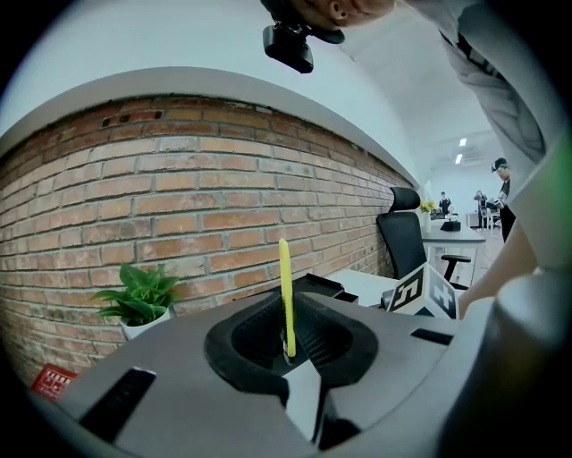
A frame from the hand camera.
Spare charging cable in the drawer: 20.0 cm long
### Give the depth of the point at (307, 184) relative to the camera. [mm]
536

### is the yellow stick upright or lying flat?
Upright.

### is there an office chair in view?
Yes, there is.

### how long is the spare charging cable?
The spare charging cable is 20.0 cm long.

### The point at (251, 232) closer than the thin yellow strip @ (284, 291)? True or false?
False.

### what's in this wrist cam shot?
A fisheye view of a gripper in an office with a thin yellow stick upright near its center, a brick wall and potted plant behind, and a person leaning in on the right.

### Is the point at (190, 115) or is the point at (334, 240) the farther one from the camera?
point at (334, 240)

